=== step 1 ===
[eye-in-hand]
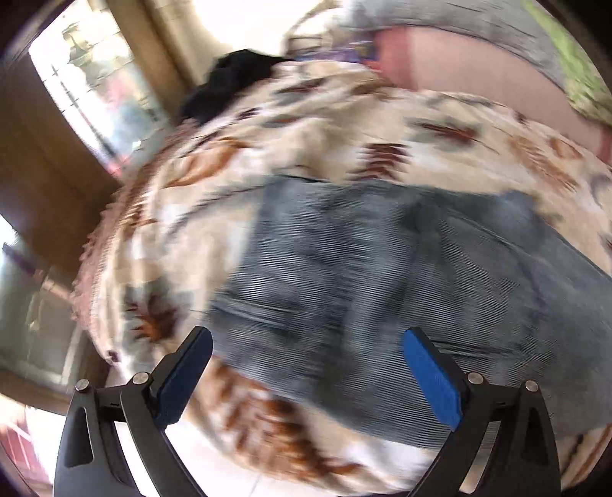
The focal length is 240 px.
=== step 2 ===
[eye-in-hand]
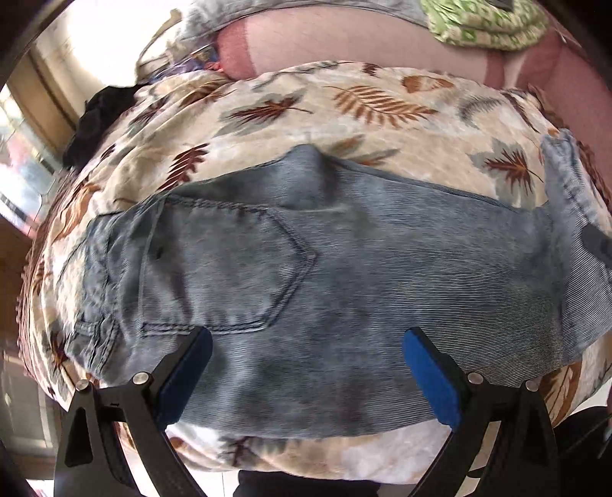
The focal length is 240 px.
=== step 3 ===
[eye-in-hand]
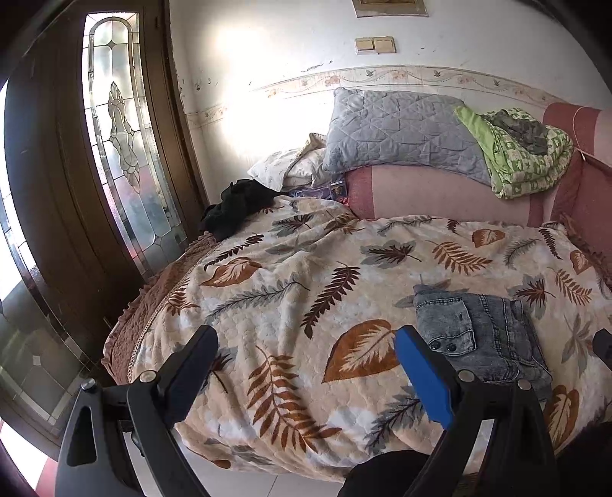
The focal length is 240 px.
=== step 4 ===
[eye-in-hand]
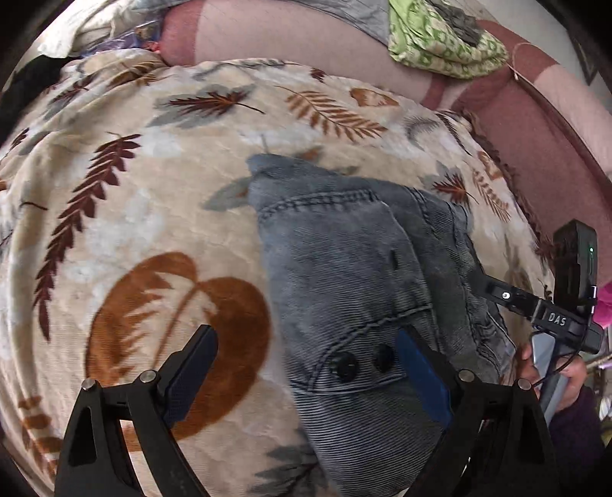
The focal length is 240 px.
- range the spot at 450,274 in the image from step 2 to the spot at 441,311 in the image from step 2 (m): 0.030
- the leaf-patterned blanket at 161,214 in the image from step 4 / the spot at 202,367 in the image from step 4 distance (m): 0.126
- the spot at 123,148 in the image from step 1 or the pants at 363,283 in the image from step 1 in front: pants at 363,283 in the image from step 1
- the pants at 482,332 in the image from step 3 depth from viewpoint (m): 0.247
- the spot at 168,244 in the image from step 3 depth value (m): 1.065
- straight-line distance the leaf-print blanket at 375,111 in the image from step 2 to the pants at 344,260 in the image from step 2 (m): 0.261
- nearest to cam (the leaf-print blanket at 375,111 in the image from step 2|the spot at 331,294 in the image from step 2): spot at 331,294 in the image from step 2
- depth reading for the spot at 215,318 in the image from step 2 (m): 0.146
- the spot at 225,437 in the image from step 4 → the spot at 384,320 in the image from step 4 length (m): 0.108
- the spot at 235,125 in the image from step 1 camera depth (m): 0.404
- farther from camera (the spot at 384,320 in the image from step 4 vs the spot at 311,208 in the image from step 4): spot at 311,208 in the image from step 4
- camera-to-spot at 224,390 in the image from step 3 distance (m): 0.302
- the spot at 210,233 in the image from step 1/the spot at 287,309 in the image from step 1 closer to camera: spot at 287,309 in the image from step 1
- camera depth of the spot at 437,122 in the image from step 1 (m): 0.295
